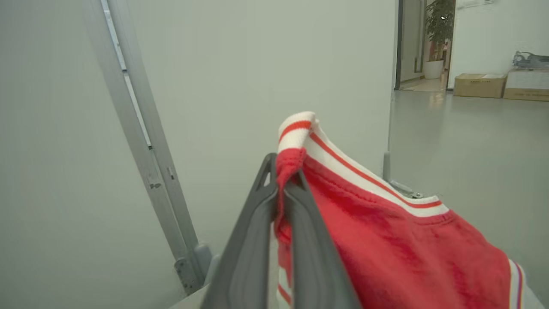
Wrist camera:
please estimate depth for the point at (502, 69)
About 89.8 inches.
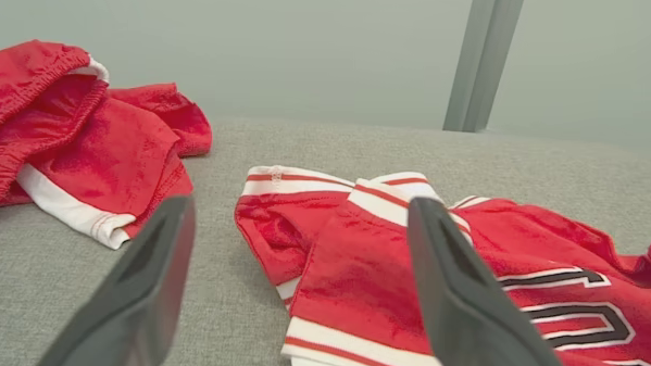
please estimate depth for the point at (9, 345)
About 8.9 inches.
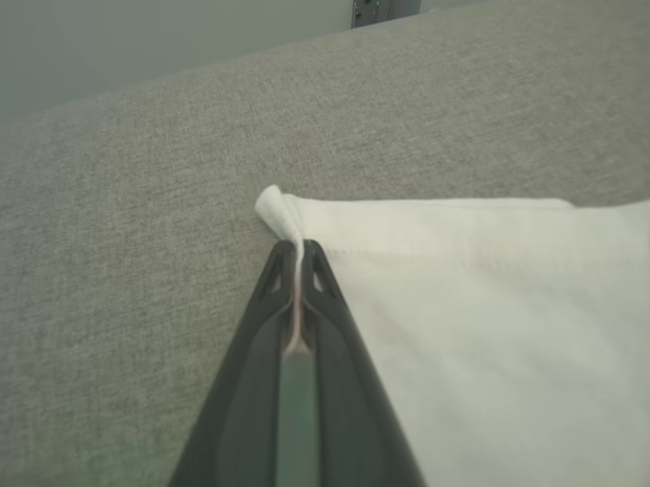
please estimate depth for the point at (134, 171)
About 3.9 inches.
